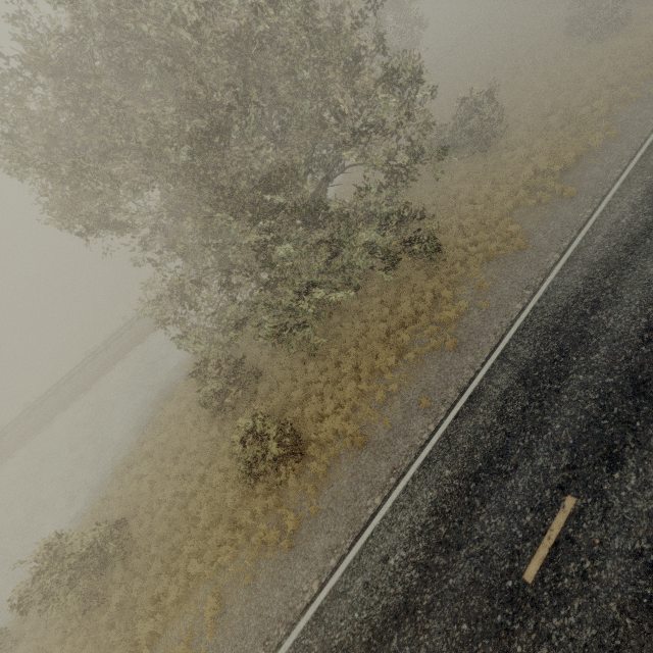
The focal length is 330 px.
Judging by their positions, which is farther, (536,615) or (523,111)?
(523,111)

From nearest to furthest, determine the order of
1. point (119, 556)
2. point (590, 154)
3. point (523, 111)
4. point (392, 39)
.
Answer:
point (119, 556) → point (590, 154) → point (523, 111) → point (392, 39)

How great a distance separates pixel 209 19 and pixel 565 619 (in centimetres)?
1555

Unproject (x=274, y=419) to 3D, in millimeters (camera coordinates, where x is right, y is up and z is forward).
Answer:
(-2304, -4175, 14602)

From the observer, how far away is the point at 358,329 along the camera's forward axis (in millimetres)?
16500

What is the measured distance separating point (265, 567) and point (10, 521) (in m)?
21.5

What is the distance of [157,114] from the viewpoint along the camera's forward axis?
29.9 feet

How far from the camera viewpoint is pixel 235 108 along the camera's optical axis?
941 centimetres

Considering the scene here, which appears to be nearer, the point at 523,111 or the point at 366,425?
the point at 366,425

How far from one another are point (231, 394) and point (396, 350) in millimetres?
7888

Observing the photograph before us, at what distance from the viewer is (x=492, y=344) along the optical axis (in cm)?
1207

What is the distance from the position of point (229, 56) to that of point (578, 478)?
48.1 feet

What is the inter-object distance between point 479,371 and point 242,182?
399 inches

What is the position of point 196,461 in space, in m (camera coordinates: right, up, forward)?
(-6.19, -6.43, 15.52)

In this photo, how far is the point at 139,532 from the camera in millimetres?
14141

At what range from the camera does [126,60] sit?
894cm

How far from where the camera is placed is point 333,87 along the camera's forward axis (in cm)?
1133

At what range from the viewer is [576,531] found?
7.50 meters

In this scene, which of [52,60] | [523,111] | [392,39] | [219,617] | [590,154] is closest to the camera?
[52,60]

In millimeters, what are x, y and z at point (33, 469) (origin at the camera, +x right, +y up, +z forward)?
(-21759, -10634, 24219)

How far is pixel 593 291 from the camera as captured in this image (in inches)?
445

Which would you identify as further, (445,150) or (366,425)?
(445,150)
